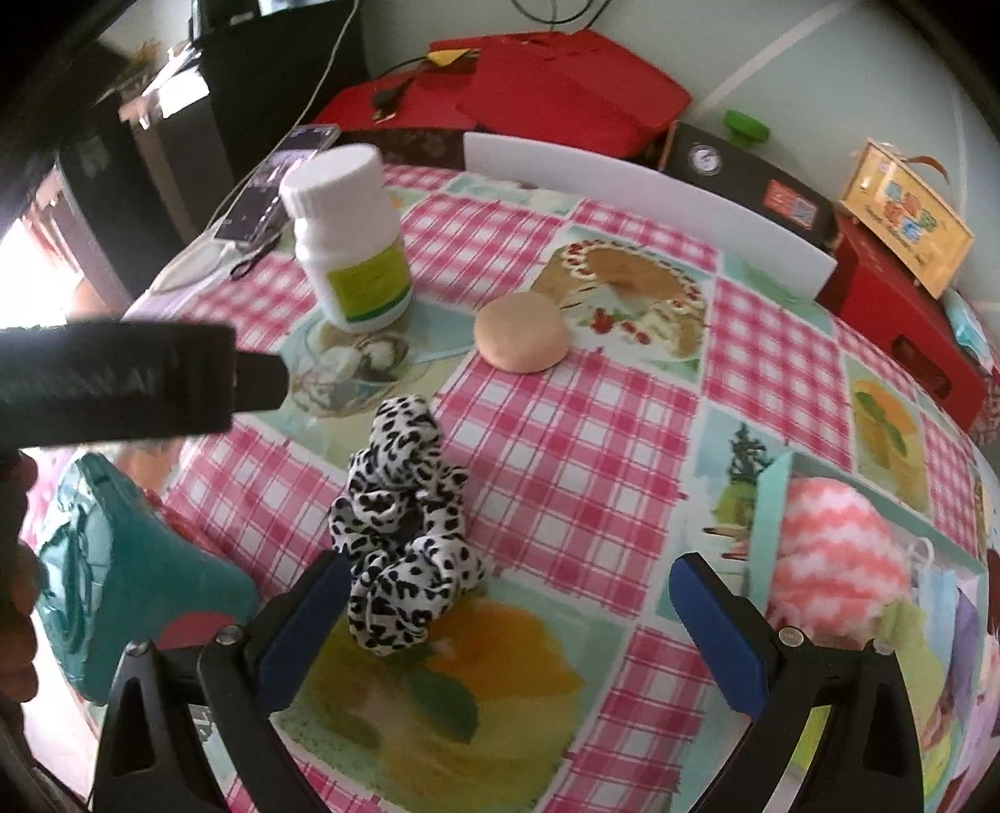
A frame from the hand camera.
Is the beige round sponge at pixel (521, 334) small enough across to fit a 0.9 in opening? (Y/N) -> N
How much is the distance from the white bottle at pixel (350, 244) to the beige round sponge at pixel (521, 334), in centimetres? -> 9.5 cm
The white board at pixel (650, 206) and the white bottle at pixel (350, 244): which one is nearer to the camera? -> the white bottle
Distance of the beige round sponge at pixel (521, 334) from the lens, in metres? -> 0.185 m
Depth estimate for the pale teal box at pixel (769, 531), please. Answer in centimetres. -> 12.7 cm
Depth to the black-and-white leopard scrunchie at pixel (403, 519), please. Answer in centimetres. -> 13.1 cm
